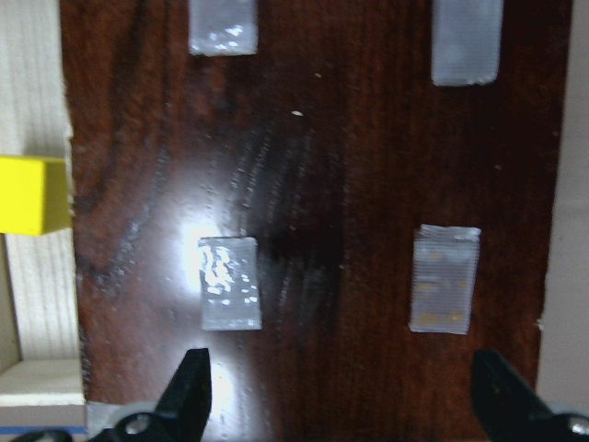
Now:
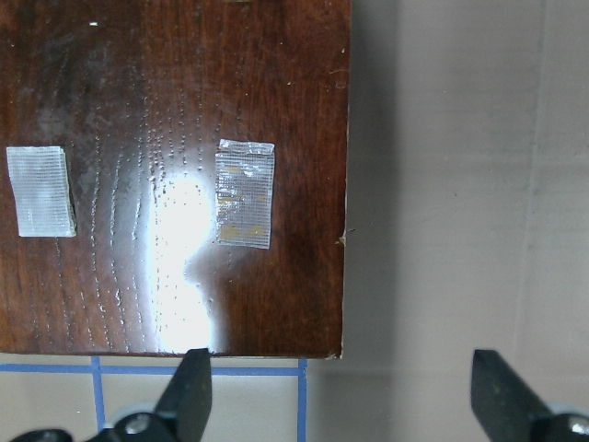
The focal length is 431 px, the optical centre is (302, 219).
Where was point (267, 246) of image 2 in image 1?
[463, 331]
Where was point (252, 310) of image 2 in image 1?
[443, 395]
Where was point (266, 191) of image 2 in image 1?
[467, 277]
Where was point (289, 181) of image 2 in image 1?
[490, 266]
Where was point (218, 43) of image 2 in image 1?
[426, 129]
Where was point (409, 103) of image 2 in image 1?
hidden
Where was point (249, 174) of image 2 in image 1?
[451, 260]
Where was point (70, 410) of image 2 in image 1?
out of view
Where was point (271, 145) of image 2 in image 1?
[476, 230]
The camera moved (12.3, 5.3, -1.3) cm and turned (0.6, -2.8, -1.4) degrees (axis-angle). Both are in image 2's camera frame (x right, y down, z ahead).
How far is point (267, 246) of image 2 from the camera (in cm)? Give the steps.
Match in image 1: (463, 331)
Lens distortion: small
Without the rotation = (463, 331) rotated by (-0.6, 2.8, 1.4) degrees = (485, 342)
Shift in x = 485 - 267 = 218 px
Pixels from centre = 485 - 302 = 183 px
Depth = (focal length · move right - pixels from centre · move ahead) / shift = (431 · 12.3 - 183 · (-1.3)) / 218 = (5301.3 - (-237.9)) / 218 = 5539.2 / 218 = 25.4 cm
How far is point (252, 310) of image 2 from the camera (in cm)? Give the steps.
Match in image 1: (443, 395)
Lens distortion: small
Without the rotation = (443, 395) rotated by (-0.6, 2.8, 1.4) degrees = (463, 407)
Shift in x = 463 - 252 = 211 px
Pixels from centre = 463 - 302 = 161 px
Depth = (focal length · move right - pixels from centre · move ahead) / shift = (431 · 12.3 - 161 · (-1.3)) / 211 = (5301.3 - (-209.3)) / 211 = 5510.6 / 211 = 26.1 cm
